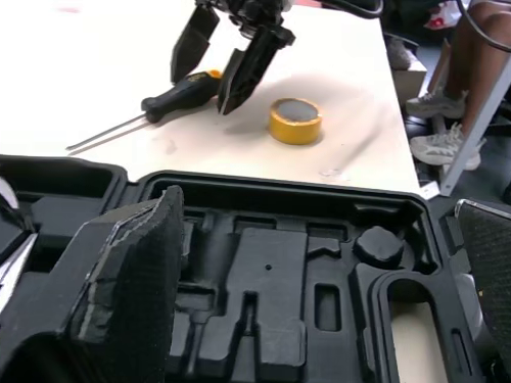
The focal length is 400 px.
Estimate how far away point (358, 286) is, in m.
0.233
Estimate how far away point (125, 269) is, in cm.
6.1
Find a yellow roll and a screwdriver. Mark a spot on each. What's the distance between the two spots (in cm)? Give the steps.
Yellow roll: at (293, 125), depth ≈ 35.9 cm
Screwdriver: at (194, 91), depth ≈ 37.4 cm
Gap in the image plane ≈ 10.0 cm
Depth gap = 37.4 - 35.9 = 1.5 cm
Straight-line distance = √(gap in the image plane² + depth gap²) = √(10.0² + 1.5²) = 10.1 cm
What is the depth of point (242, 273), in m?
0.229
